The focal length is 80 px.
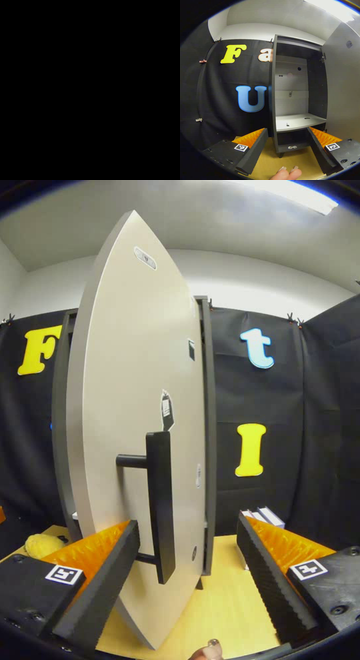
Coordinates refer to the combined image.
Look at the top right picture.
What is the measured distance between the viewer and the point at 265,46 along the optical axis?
925 mm

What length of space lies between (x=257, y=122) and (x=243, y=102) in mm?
280

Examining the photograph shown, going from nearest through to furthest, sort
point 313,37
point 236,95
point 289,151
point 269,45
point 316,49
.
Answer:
point 289,151 < point 316,49 < point 236,95 < point 269,45 < point 313,37

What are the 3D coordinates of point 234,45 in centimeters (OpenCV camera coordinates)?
(-49.9, -63.5, 82.1)

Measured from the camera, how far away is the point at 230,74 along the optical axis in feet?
2.571

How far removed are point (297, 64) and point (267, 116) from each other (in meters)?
0.676

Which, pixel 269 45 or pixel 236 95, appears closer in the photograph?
pixel 236 95

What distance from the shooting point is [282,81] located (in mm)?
693

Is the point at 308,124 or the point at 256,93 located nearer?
the point at 308,124

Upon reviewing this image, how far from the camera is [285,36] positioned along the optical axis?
419 mm

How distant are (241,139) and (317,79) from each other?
652 millimetres

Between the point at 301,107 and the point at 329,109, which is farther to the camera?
the point at 301,107

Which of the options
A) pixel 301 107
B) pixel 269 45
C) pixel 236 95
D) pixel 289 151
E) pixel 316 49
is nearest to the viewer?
pixel 289 151

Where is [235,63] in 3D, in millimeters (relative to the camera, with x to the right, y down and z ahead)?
(-400, -331, 809)

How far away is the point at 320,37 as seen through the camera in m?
1.391

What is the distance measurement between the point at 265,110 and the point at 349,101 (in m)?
0.729

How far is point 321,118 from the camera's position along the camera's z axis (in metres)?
0.449

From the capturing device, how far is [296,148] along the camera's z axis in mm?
377

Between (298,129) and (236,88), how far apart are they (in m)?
0.699

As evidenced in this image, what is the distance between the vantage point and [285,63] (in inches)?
28.35

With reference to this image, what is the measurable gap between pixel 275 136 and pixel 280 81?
504 millimetres

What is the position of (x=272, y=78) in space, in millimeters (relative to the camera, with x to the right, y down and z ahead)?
(9, -64, 377)

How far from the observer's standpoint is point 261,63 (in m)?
0.875
